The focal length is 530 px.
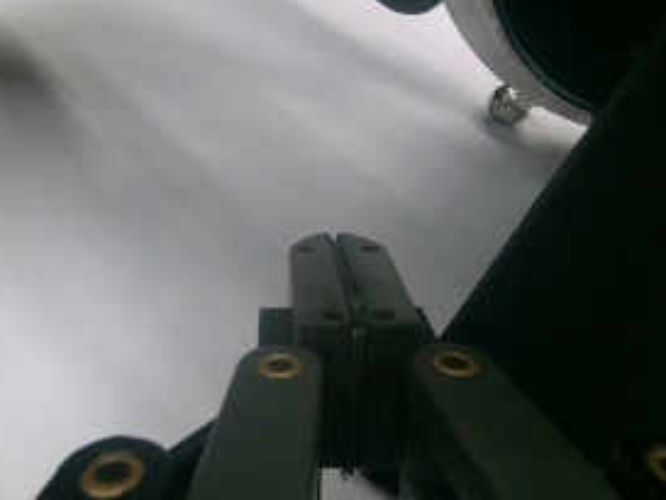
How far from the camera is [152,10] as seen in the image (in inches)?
7.35

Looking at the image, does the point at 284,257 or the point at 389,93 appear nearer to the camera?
the point at 284,257

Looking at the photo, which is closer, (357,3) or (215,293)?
(215,293)

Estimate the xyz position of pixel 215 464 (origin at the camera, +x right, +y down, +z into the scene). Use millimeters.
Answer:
(-12, 22, 52)

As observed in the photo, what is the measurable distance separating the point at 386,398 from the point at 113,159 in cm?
10.8

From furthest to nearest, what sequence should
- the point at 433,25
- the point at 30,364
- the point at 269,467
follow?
the point at 433,25
the point at 30,364
the point at 269,467

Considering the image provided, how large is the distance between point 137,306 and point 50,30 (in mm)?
118

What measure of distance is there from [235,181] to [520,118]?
0.089m

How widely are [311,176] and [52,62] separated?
0.098 m

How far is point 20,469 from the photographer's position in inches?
3.90

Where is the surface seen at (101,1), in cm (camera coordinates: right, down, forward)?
(-8.6, -9.2, 18.8)

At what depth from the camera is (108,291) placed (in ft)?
0.402

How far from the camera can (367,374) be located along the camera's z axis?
0.077 metres

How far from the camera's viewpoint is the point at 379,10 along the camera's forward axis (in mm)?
196

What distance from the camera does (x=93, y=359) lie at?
0.371 ft

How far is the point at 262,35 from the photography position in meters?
0.183

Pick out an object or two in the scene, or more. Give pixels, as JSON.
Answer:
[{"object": "black stand", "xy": [625, 257]}]

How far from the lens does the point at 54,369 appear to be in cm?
11.1
